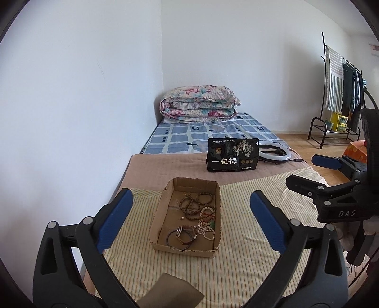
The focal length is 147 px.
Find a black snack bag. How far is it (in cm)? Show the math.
Location: (230, 155)
Edge pixels: (232, 137), (233, 171)
Size in pixels = √((233 − 232)² + (171 − 137)²) = 34 px
Physical size ≈ 15.1 cm
Depth = focal length × physical size ÷ size in pixels = 147 × 15.1 ÷ 34 = 65.3 cm
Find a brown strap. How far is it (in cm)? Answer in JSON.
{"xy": [186, 234], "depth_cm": 36.2}
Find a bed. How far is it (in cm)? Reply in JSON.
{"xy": [151, 166], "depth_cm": 68.6}
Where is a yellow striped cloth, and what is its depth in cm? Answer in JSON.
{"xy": [237, 260], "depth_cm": 28.0}
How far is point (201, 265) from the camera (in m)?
0.282
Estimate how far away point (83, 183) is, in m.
0.344
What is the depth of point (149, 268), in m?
0.266
